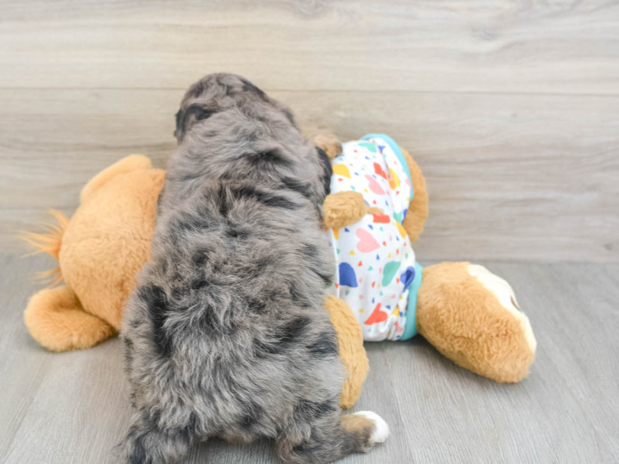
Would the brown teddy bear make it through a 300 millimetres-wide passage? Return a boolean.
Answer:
true
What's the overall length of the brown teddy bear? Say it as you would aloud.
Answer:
three hundred ninety millimetres
